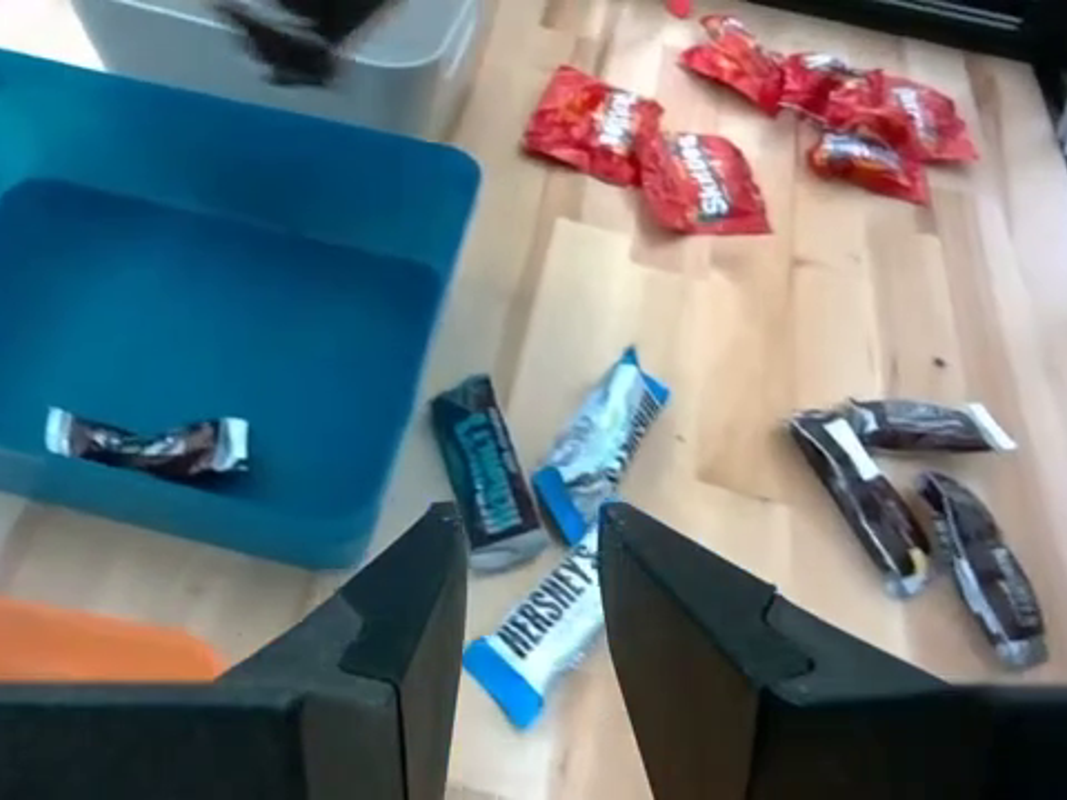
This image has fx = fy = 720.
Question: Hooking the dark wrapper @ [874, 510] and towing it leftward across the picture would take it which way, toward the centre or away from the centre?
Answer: toward the centre

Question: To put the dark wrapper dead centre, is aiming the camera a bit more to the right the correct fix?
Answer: yes

